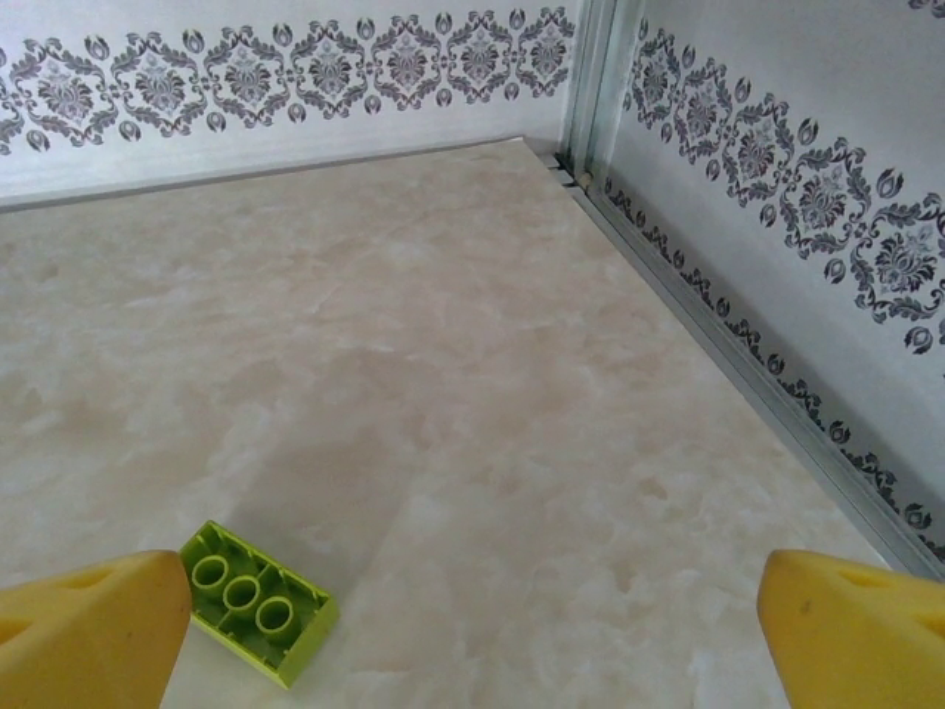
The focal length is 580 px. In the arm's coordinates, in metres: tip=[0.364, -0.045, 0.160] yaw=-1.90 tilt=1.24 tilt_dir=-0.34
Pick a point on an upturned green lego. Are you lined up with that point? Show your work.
Upturned green lego: at (254, 598)
Where the gripper would land if lowered vertically: below the picture
Gap right in the picture ~ -0.079 m
Gap up in the picture ~ 0.049 m
Picture right, in the arm's axes = (cos(yaw), sin(yaw)) = (cos(-1.90), sin(-1.90)) = (-0.323, -0.946)
Picture up, in the arm's axes = (-sin(yaw), cos(yaw)) = (0.946, -0.323)
Move = gap right * picture right + gap up * picture up = -0.079 * (-0.323, -0.946) + 0.049 * (0.946, -0.323) = (0.072, 0.059) m
Target = tip + move = (0.364, -0.045) + (0.072, 0.059) = (0.436, 0.014) m
Length of the move = sqrt(0.072**2 + 0.059**2) = 0.093 m
Lined up (within 0.02 m)? 0.093 >= 0.02, so no
